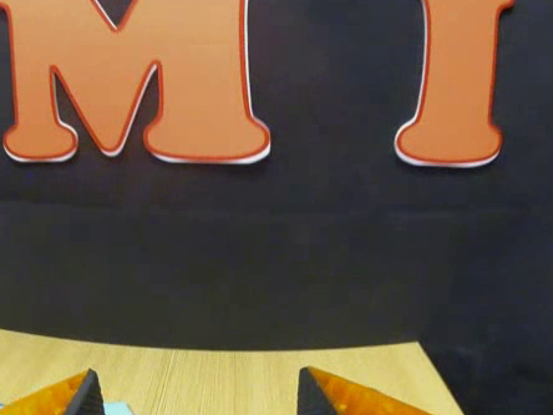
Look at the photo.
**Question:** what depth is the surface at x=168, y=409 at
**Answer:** ~485 mm.

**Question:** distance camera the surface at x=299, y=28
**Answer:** ~419 mm.

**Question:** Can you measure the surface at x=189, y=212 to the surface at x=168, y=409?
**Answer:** ~320 mm.

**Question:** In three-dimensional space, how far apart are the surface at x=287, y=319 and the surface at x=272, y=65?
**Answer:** ~413 mm.

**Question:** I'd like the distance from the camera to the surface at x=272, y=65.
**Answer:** ~434 mm.

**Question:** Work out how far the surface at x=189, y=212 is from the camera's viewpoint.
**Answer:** ~503 mm.

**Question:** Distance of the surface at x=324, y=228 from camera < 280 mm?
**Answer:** No.

